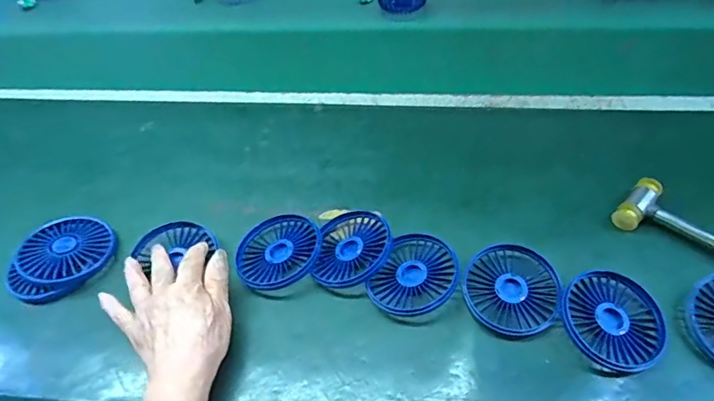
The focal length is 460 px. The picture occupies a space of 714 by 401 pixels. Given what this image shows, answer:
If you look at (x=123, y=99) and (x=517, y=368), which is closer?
(x=517, y=368)

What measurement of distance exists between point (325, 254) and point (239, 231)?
0.110 meters

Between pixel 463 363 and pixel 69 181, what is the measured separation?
53.3 centimetres

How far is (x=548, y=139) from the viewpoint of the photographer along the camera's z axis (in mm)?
528

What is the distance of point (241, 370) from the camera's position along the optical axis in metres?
0.406

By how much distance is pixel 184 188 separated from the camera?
0.569 meters

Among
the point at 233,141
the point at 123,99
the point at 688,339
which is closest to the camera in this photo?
the point at 688,339

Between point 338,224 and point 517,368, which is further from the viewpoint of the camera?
point 338,224

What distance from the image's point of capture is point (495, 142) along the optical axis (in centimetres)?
53.4

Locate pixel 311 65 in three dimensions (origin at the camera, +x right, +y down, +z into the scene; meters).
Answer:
(-0.076, -0.229, 0.808)

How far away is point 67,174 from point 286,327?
1.270 feet

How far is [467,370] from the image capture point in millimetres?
373

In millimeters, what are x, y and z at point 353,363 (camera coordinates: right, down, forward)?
(-2, 142, 395)

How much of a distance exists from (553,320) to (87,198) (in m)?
0.552

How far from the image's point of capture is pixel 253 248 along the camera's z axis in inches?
18.72

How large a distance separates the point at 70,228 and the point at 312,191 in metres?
0.256

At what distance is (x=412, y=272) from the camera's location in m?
0.429

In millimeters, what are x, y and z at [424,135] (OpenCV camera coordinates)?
(83, -78, 555)

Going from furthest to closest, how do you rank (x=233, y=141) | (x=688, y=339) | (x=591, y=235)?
(x=233, y=141) > (x=591, y=235) > (x=688, y=339)

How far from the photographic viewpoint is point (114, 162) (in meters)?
0.623

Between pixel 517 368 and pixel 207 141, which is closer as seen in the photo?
pixel 517 368

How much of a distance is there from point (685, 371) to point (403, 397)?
23.0 centimetres

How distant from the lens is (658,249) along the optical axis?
1.391 ft
